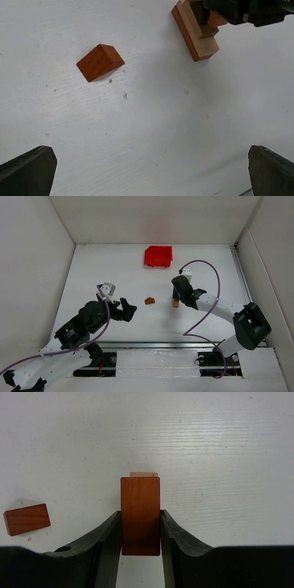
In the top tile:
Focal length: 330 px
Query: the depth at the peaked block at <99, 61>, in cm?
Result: Depth: 40.3 cm.
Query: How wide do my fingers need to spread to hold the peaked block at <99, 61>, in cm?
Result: Looks like 3.4 cm.
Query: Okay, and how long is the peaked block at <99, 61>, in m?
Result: I'd put the peaked block at <99, 61> at 0.053 m.
